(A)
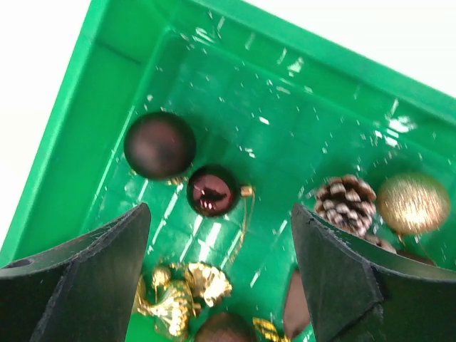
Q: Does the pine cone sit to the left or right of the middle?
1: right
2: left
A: 1
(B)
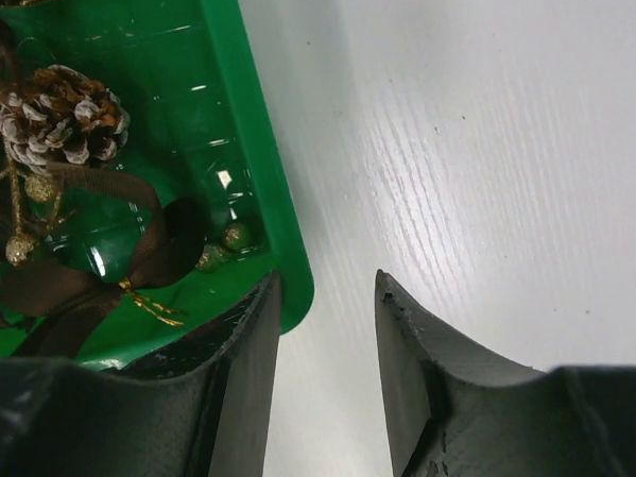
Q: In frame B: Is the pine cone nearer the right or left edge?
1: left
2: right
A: 1
